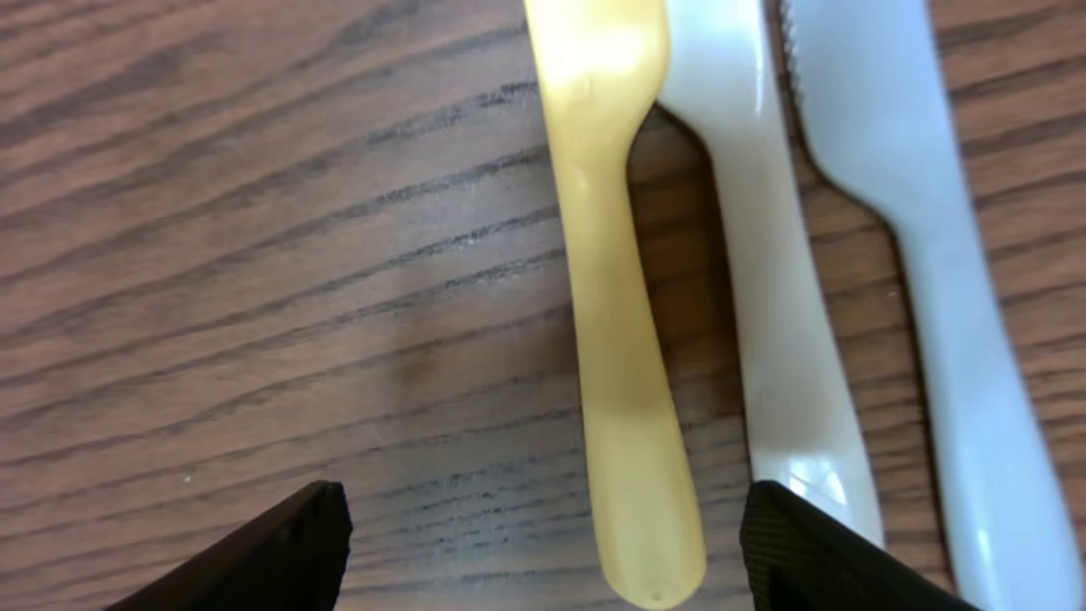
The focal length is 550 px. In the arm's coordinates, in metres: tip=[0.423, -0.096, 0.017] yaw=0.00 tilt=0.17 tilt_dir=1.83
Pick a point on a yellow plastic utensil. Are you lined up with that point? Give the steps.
Yellow plastic utensil: at (620, 341)
Spot straight below the gripper: (542, 438)
Error right in the picture ~ 0.016 m
Error up in the picture ~ 0.023 m
Picture right, in the arm's axes = (cos(yaw), sin(yaw)) = (cos(0.00), sin(0.00)) = (1.000, 0.000)
Picture up, in the arm's axes = (-sin(yaw), cos(yaw)) = (0.000, 1.000)
Move = error right * picture right + error up * picture up = 0.016 * (1.000, 0.000) + 0.023 * (0.000, 1.000) = (0.016, 0.023) m
Goal = tip + move = (0.423, -0.096) + (0.016, 0.023) = (0.439, -0.073) m
Length of the move = sqrt(0.016**2 + 0.023**2) = 0.028 m
Lined up (within 0.02 m)? 0.028 >= 0.02, so no
